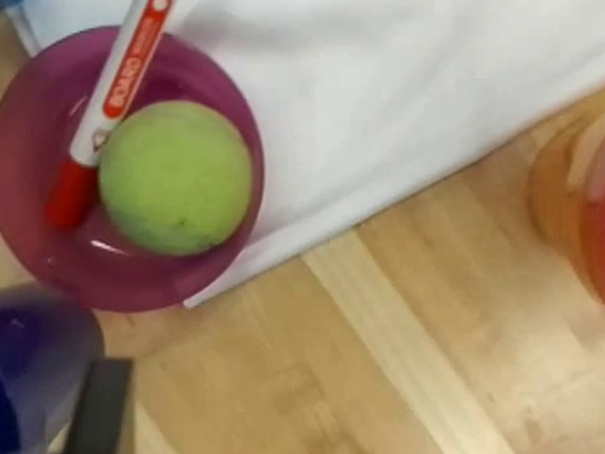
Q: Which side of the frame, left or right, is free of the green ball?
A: Right.
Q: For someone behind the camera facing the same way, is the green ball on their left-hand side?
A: Yes.
